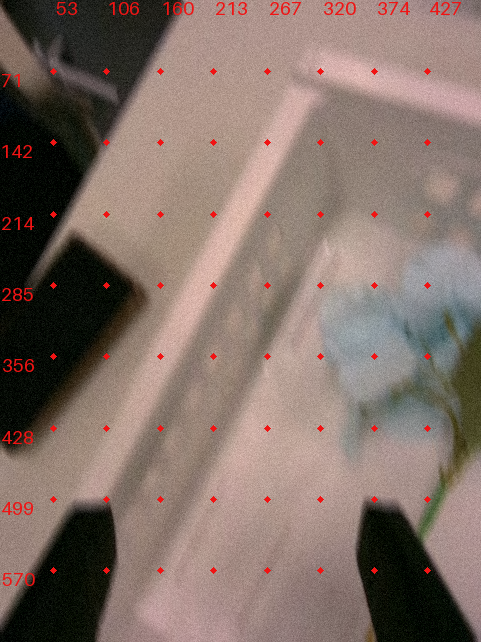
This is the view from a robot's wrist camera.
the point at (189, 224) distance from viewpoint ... 32.4 centimeters
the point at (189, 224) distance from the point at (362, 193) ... 13.8 centimeters
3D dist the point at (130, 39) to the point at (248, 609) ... 176.5 centimeters
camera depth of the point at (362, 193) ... 26.8 centimeters
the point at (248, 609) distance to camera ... 26.0 centimeters
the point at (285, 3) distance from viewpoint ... 34.0 centimeters
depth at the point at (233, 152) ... 32.6 centimeters
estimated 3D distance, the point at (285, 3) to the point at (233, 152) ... 14.6 centimeters
